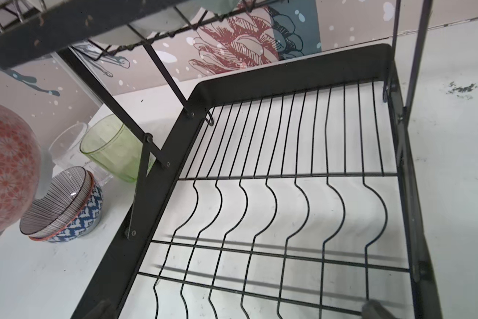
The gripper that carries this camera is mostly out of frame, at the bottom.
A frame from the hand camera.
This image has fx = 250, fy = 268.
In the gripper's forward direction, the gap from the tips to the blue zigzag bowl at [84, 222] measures 23.3 cm.
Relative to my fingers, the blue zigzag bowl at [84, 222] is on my left.
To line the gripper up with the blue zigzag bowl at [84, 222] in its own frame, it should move 22.3 cm to the left and 13.8 cm down.
